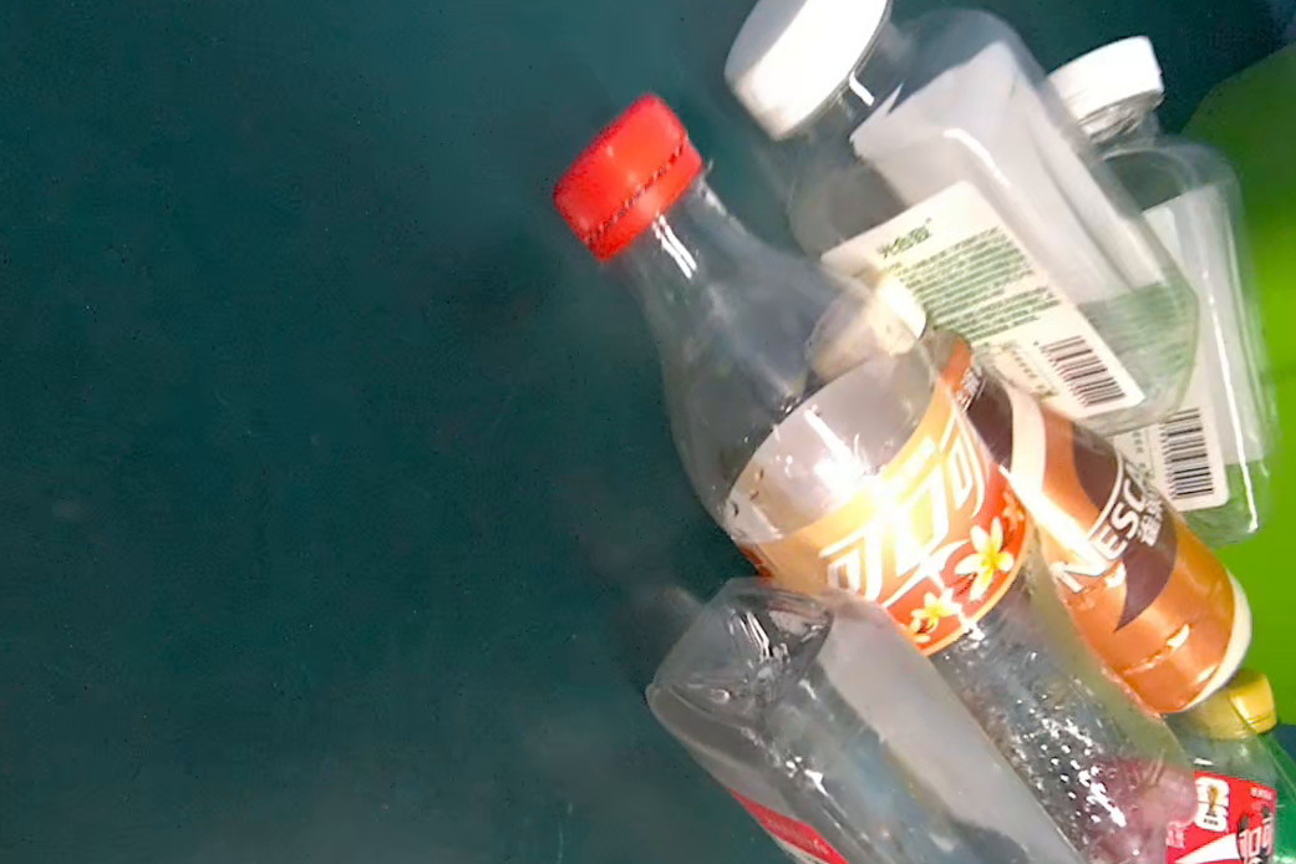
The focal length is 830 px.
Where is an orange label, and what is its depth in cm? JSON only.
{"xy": [921, 548], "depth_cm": 18.4}
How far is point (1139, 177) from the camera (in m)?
0.26
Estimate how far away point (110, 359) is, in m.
0.15
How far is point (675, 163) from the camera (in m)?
0.17
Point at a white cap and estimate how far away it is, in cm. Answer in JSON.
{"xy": [813, 24], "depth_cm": 18.9}
